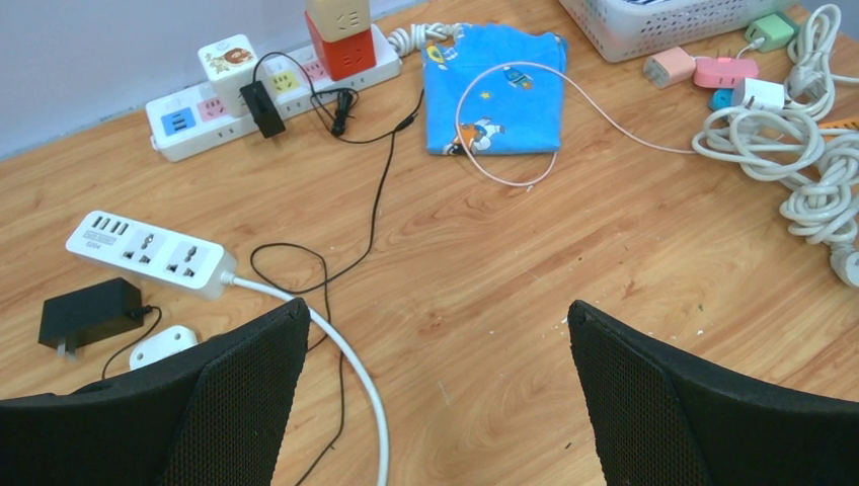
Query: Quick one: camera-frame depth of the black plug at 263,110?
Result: 455 millimetres
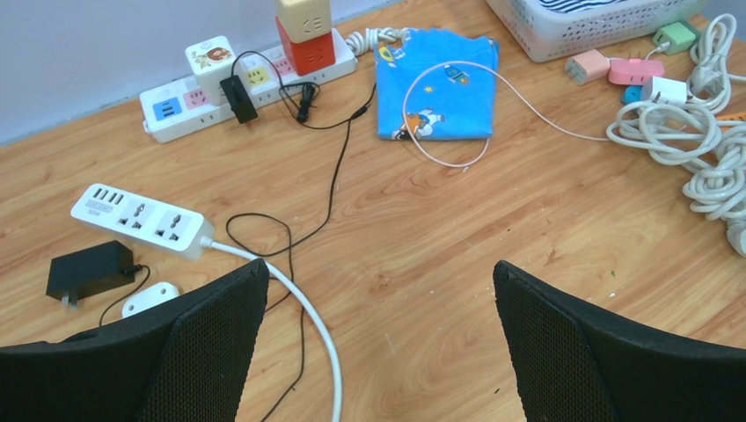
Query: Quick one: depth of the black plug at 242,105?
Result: 470 millimetres
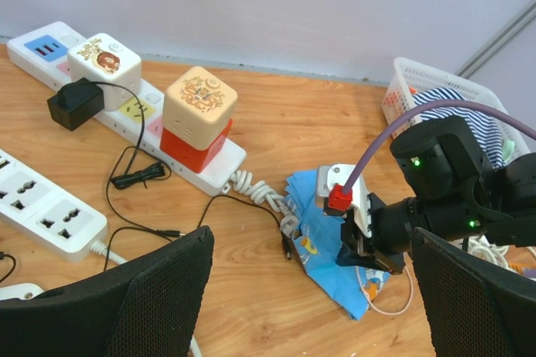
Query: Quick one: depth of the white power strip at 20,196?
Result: 317 millimetres
